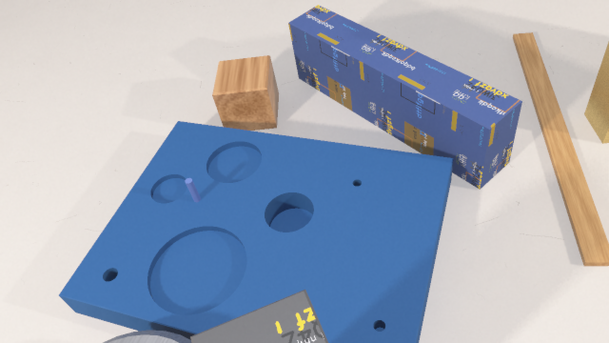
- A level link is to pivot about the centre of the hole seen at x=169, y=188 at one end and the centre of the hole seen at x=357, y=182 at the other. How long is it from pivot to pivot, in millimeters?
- 109 mm
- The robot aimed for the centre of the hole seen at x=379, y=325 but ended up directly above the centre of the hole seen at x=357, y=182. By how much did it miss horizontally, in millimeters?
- 83 mm
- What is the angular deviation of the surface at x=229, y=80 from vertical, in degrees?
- 90°
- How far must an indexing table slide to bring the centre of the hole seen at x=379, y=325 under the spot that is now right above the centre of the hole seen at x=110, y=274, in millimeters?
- 139 mm
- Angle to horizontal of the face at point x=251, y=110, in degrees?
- 90°
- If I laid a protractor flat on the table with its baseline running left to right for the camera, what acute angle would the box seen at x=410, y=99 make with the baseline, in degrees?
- 49°
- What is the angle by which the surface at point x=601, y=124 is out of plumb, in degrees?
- 0°
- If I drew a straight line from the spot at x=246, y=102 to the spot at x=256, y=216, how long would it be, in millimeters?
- 88 mm
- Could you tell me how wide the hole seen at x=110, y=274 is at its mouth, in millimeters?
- 8 mm
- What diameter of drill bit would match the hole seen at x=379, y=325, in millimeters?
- 5 mm
